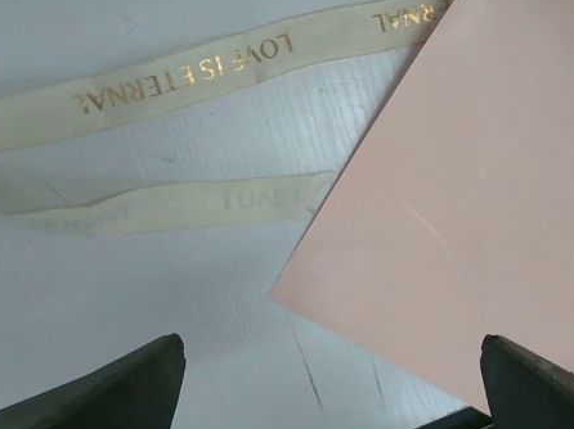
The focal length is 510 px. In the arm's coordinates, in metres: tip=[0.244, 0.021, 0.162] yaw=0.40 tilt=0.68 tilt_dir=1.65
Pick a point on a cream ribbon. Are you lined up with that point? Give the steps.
Cream ribbon: pixel (218, 68)
Going straight down, the gripper lands at: (269, 258)
Offset right in the picture ≈ -0.023 m
Offset up in the picture ≈ 0.099 m
Picture right, in the arm's axes = (cos(yaw), sin(yaw)) = (cos(0.40), sin(0.40)) = (0.921, 0.389)
Picture up, in the arm's axes = (-sin(yaw), cos(yaw)) = (-0.389, 0.921)
Move = offset right × picture right + offset up × picture up = -0.023 × (0.921, 0.389) + 0.099 × (-0.389, 0.921) = (-0.060, 0.082) m
Target = tip + move = (0.244, 0.021) + (-0.060, 0.082) = (0.184, 0.103) m
Distance to move = √((-0.060)² + 0.082²) = 0.102 m
Lined up (within 0.02 m)? 0.102 ≥ 0.02, so no
